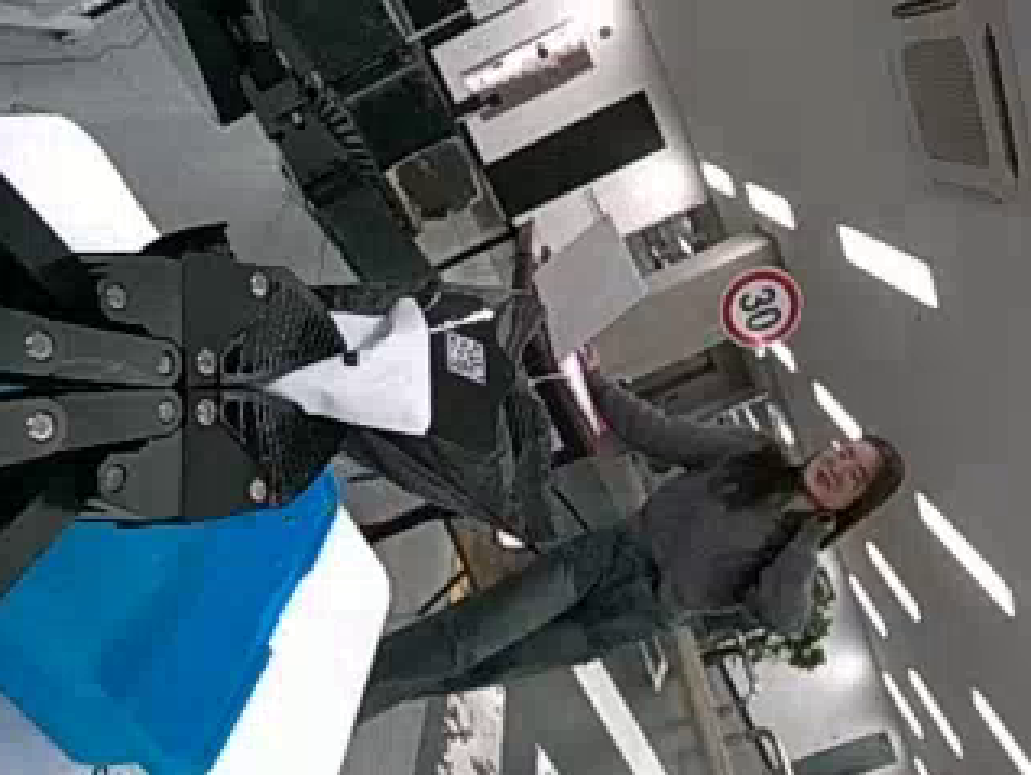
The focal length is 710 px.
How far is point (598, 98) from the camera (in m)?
7.004
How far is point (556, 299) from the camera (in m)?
1.580
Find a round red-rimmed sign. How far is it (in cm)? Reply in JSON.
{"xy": [763, 296], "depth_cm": 379.9}
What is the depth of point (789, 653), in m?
7.425
